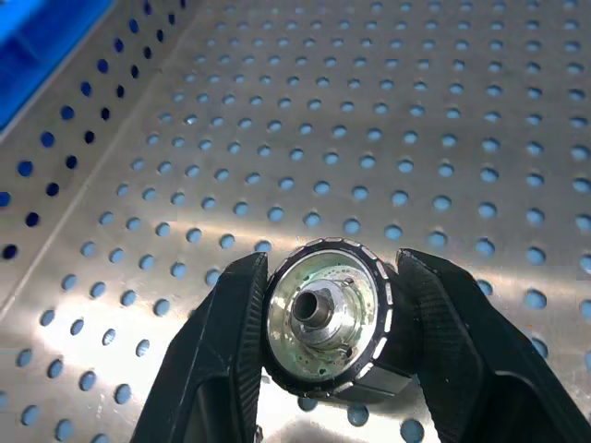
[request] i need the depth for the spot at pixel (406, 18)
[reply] 22.2 centimeters
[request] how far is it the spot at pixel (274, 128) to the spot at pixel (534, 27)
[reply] 15.5 centimeters
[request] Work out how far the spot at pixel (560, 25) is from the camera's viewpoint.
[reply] 19.6 centimeters
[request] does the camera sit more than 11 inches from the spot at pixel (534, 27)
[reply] no
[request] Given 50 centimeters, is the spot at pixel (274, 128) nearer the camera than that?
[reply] yes
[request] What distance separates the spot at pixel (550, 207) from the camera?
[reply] 14.6 centimeters
